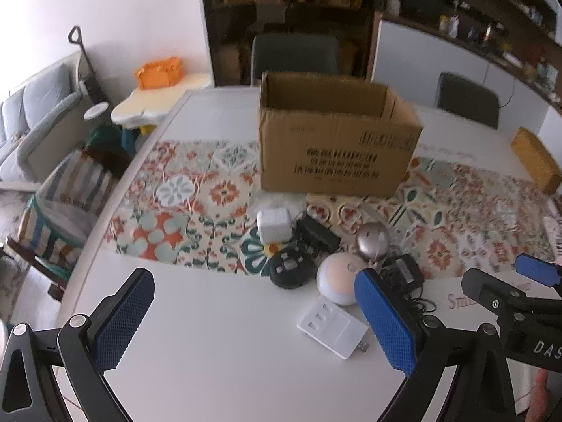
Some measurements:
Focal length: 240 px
Q: Size comparison in the real world: which is bigger, the cardboard box at (332,134) or the white adapter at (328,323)?
A. the cardboard box B. the white adapter
A: A.
Q: Is the width of the white cube charger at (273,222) shorter than 8.6 centimetres?
A. No B. Yes
A: B.
Q: Hey, how would you shift the white adapter at (328,323) so it ends up where the white cube charger at (273,222) is? Use the camera's left/right, up/down and forward/back.
A. 6.1 centimetres to the left, 11.5 centimetres down and 6.4 centimetres forward B. 6.1 centimetres to the right, 11.5 centimetres up and 6.4 centimetres forward C. 6.1 centimetres to the right, 11.5 centimetres down and 6.4 centimetres forward D. 6.1 centimetres to the left, 11.5 centimetres up and 6.4 centimetres forward
A: D.
Q: Does the cardboard box at (332,134) need to move down or up in the image so that it reaches the white adapter?
A. up B. down
A: B.
